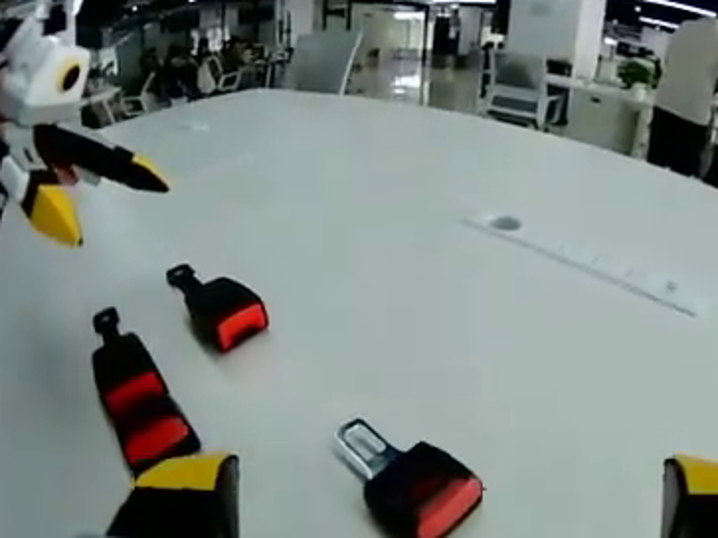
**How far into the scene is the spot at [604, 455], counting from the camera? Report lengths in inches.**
8.4 inches

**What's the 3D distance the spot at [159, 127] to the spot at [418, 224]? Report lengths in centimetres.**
103.3 centimetres

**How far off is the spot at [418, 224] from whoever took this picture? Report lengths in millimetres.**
497 millimetres

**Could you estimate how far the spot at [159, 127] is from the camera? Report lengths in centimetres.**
114.7 centimetres

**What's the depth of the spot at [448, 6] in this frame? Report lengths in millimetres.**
5476 millimetres

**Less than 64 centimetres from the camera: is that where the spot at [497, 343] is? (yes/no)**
yes

